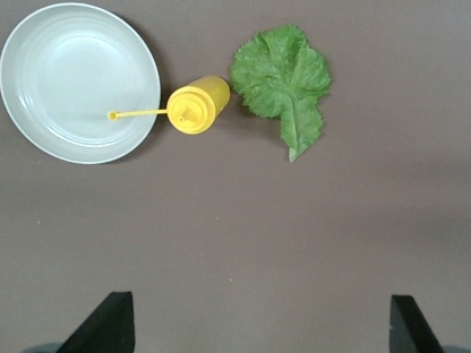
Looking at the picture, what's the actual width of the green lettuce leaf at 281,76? 5.5 inches
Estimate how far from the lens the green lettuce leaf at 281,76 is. 21.7 inches
